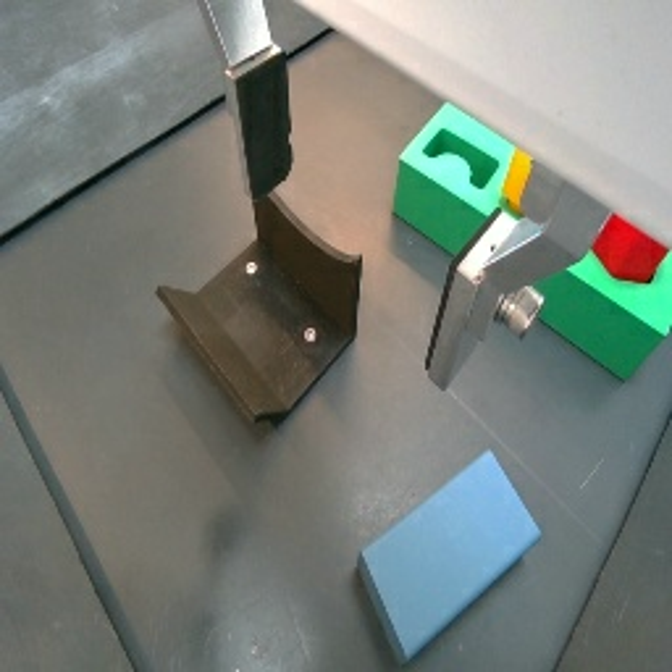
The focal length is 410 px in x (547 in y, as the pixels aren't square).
Question: More than 10 in between the camera and the surface at x=240, y=116? True or false?
Answer: false

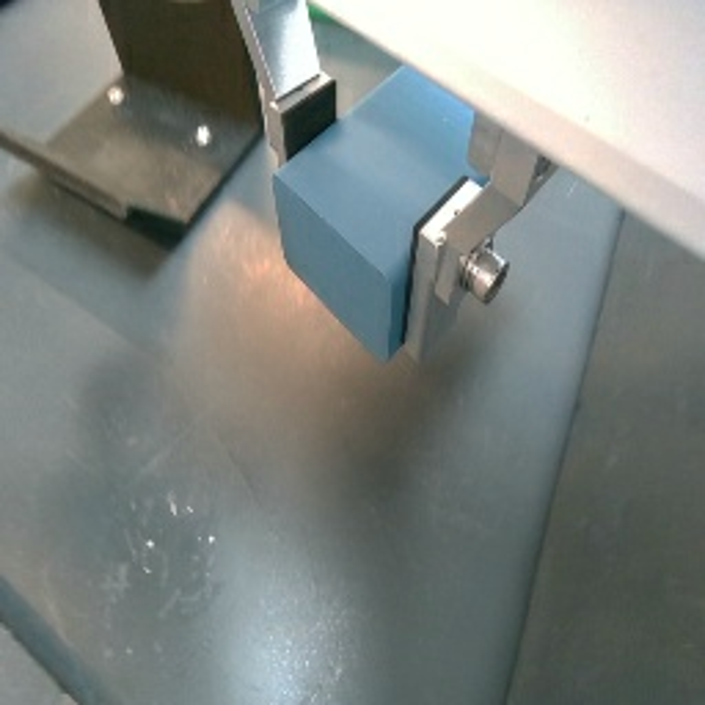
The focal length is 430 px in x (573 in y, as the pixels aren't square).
Question: More than 10 in between the camera and the surface at x=48, y=651? True or false?
Answer: false

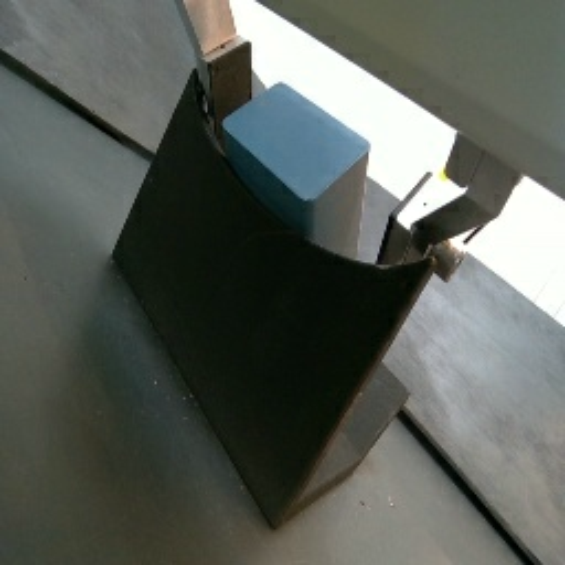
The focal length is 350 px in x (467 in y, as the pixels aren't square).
Question: More than 2 in between the camera and the surface at x=252, y=363? True or false?
Answer: true

